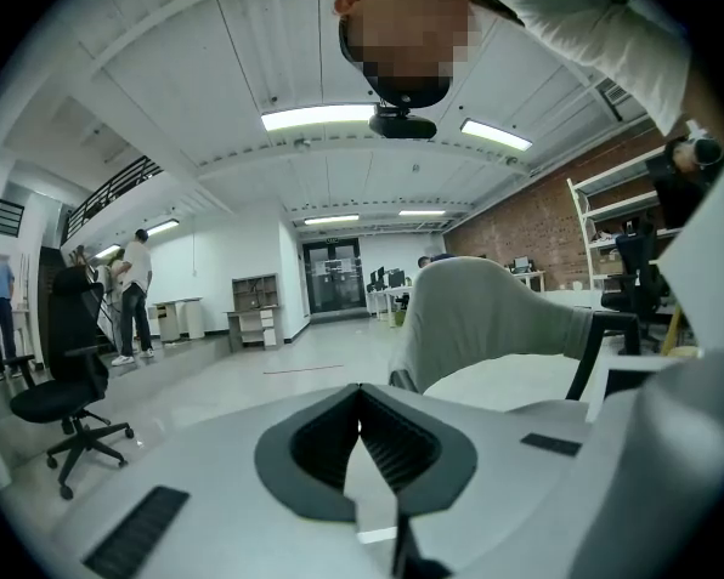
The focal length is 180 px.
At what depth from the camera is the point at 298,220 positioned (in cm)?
416.5

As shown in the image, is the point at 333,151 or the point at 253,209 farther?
the point at 253,209

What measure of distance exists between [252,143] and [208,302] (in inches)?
116.59

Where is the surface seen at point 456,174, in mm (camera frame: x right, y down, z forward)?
(1938, -2372, 3179)

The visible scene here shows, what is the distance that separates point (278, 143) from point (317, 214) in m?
2.139

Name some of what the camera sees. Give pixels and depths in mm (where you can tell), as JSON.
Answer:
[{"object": "black office chair", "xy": [71, 395]}, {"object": "curved grey backrest", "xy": [478, 310], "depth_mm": 406}]

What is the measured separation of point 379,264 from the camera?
483.8cm

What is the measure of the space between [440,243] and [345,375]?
4.563 metres

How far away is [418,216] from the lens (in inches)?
179.86

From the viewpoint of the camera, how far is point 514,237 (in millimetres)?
3375

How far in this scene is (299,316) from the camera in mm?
4095

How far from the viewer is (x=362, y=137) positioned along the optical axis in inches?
84.56

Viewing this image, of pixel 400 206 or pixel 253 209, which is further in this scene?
pixel 400 206

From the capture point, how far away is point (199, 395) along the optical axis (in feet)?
3.952

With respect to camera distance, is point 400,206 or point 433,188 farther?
point 400,206

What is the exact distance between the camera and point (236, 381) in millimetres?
1577

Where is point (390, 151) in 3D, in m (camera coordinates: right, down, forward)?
(0.417, -1.979, 2.244)

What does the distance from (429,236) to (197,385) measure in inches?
223.38
